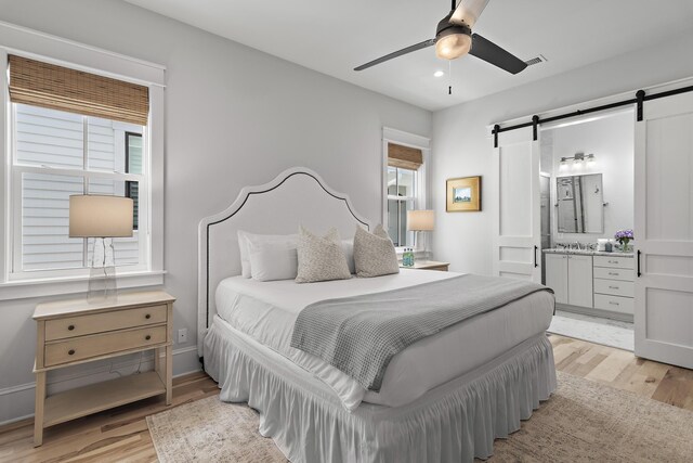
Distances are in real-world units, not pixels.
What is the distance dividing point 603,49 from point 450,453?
12.6ft

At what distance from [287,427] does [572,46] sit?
156 inches

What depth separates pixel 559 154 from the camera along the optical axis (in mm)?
5781

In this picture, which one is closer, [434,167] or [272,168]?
[272,168]

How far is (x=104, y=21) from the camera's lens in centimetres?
263

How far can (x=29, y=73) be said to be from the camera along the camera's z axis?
93.0 inches

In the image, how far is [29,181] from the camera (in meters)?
2.44

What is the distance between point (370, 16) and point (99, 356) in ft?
10.2

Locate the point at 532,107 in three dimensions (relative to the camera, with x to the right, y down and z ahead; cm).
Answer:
(218, -145, 425)

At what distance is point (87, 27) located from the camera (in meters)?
2.56

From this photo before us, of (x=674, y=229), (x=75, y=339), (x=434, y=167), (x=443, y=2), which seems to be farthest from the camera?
(x=434, y=167)

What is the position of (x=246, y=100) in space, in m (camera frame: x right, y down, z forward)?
(-0.93, -1.22, 3.37)

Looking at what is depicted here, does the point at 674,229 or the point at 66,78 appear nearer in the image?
the point at 66,78

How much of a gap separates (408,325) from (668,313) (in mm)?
3105

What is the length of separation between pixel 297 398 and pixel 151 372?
1499 mm

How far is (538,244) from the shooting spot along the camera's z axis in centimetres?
421

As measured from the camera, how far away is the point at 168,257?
9.55 feet

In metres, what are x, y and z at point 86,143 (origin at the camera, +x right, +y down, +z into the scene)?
(-1.92, -0.65, 2.66)

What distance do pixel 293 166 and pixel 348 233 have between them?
95cm

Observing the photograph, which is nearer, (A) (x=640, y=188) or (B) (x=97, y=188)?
(B) (x=97, y=188)

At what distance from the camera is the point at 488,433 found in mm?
1956

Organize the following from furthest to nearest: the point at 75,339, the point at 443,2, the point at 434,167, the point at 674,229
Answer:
the point at 434,167, the point at 674,229, the point at 443,2, the point at 75,339

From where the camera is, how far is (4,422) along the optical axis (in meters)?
2.26
